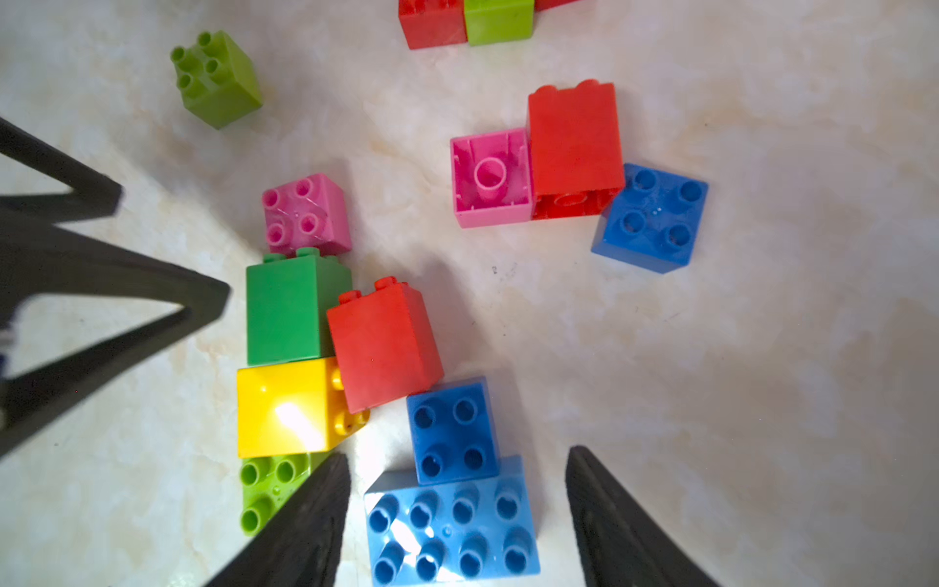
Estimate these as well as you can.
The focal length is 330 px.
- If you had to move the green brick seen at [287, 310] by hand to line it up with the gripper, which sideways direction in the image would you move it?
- right
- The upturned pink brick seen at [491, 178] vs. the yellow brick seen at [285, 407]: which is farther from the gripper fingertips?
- the upturned pink brick
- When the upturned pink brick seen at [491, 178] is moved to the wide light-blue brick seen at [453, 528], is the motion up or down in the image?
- down
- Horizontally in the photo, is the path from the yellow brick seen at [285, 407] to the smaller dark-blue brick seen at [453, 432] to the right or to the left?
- right
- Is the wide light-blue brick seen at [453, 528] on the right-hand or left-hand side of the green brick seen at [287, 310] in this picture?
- right
